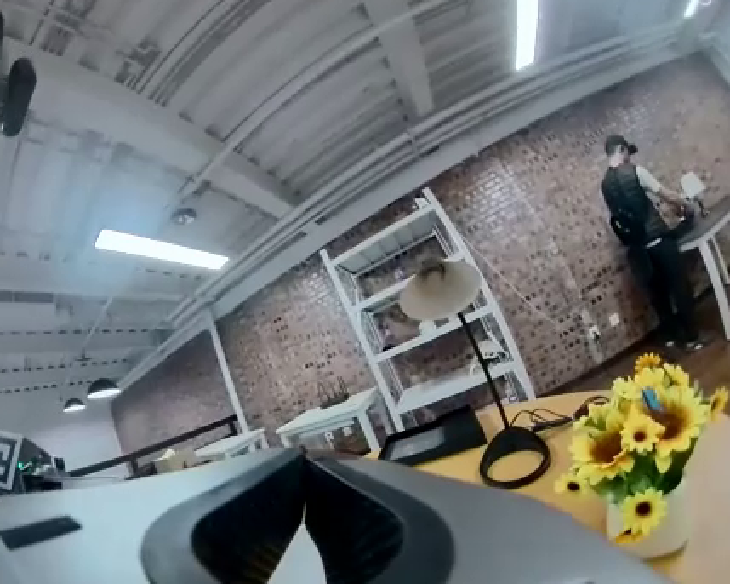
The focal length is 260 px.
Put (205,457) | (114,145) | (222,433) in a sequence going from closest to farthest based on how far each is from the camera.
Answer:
(114,145), (205,457), (222,433)

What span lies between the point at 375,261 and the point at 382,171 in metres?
0.871

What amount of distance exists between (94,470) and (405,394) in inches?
114.48

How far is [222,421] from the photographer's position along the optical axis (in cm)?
269.6

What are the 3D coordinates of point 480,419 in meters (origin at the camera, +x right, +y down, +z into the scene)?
(0.358, 0.366, 0.708)

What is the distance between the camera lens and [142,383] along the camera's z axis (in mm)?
3922

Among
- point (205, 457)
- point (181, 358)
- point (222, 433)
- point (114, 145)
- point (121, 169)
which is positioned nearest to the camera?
point (114, 145)

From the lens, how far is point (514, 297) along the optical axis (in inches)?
87.89

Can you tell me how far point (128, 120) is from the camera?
87.9cm

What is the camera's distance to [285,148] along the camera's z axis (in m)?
2.121

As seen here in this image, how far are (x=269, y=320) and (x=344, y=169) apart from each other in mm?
1990

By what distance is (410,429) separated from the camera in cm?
80.7

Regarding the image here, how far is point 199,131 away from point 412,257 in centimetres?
209.1

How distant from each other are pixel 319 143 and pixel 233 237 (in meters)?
1.474

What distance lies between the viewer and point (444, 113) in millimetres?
2007

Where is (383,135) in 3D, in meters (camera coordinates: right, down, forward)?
(0.245, -1.608, 2.519)

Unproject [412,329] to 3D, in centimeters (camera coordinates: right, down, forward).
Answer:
(45.6, 34.9, 246.2)

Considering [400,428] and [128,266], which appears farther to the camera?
[128,266]

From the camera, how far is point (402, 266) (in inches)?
100.72

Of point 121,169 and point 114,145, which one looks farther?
point 121,169

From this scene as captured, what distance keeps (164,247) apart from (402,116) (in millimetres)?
2495

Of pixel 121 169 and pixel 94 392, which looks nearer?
pixel 121 169

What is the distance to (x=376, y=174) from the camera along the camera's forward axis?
244.4 centimetres
